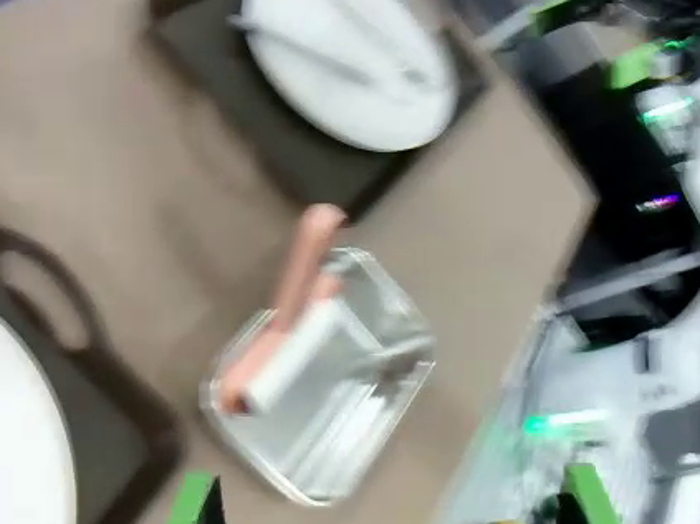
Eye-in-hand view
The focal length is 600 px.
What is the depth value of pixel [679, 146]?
1616 millimeters.

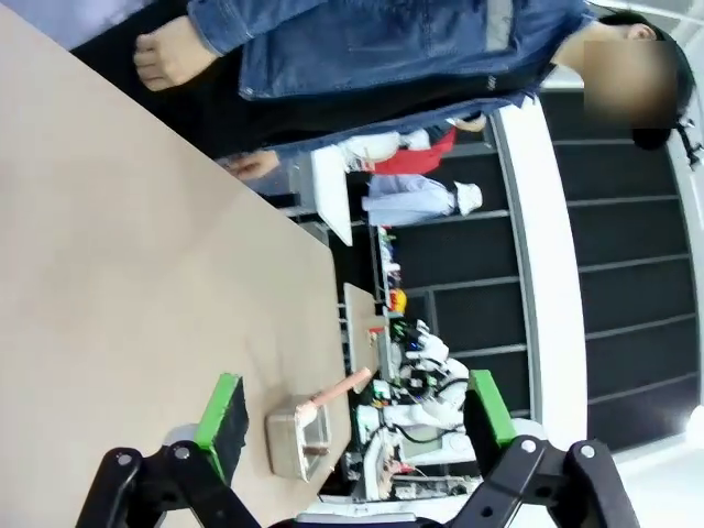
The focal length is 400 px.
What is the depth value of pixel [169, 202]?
399 millimeters.

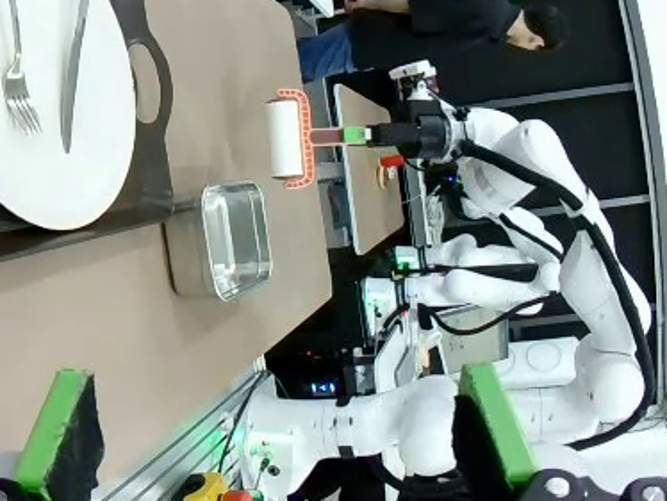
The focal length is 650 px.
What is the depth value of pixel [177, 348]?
674 millimeters.

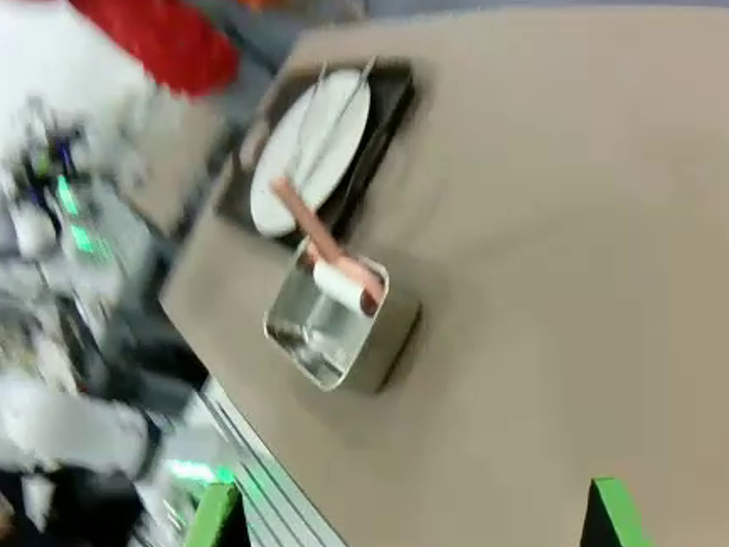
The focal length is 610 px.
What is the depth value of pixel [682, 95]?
445 millimeters.

